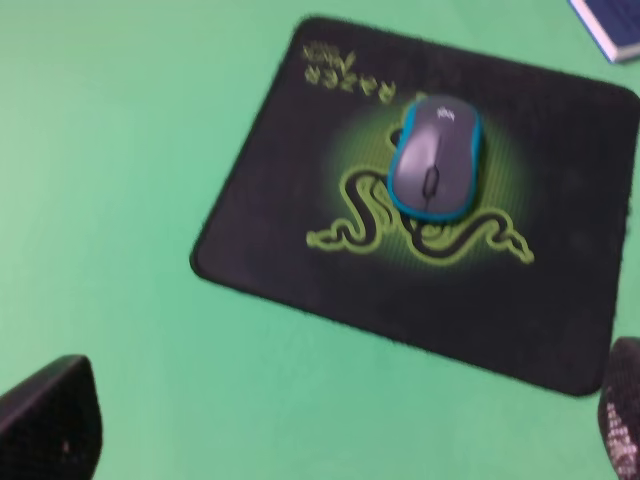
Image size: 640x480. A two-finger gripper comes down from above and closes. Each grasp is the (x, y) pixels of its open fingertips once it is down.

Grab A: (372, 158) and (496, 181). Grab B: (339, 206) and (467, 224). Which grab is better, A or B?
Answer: A

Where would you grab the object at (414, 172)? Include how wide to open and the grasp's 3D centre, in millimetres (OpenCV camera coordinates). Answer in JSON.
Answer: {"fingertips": [[380, 152], [491, 178]], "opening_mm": 81, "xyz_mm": [78, -57, 434]}

